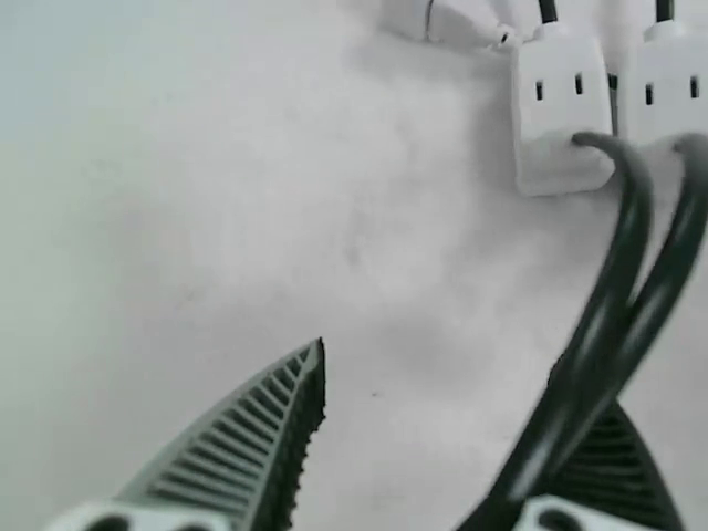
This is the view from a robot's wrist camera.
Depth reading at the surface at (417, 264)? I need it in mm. 182
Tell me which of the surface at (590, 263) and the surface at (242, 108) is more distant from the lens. surface at (242, 108)
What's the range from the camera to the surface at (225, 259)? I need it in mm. 198
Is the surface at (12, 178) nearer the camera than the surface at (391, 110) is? no
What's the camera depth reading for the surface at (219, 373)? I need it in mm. 190
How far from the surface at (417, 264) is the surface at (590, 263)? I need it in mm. 58
